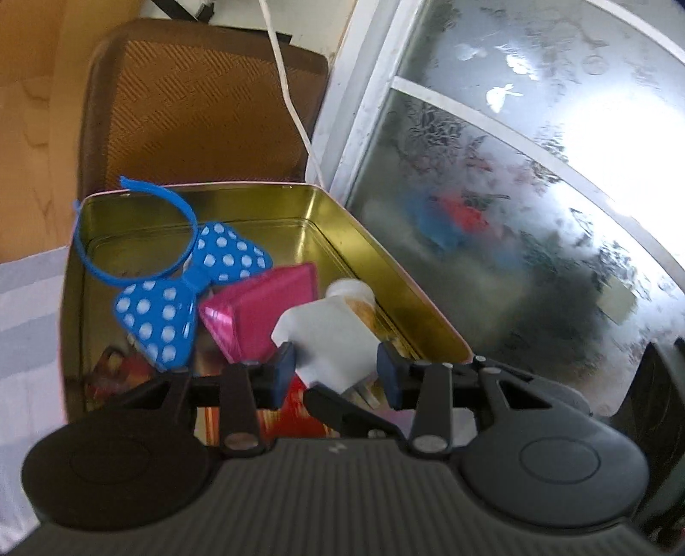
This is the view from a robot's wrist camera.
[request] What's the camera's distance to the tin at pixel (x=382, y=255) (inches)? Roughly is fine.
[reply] 13 in
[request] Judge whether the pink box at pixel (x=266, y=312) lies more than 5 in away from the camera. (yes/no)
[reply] yes
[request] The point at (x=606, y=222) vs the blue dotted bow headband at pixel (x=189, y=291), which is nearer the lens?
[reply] the blue dotted bow headband at pixel (x=189, y=291)
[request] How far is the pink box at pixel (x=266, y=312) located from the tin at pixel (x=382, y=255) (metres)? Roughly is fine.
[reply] 0.14 m
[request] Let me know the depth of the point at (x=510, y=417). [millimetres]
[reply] 61 mm
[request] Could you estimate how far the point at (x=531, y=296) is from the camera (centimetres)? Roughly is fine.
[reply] 40 cm
